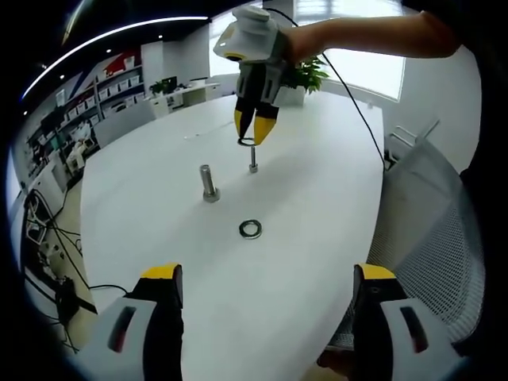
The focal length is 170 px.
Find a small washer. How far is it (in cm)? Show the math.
Pixel: (248, 222)
Endpoints: (239, 228), (261, 228)
Size in the image = 261 - 239 = 22 px
Real size ~ 3.4 cm
Distance = focal length * real size / size in the image = 170 * 3.4 / 22 = 26.3 cm
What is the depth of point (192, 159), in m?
0.41
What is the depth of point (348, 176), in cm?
36.3
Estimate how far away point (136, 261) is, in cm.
19.1
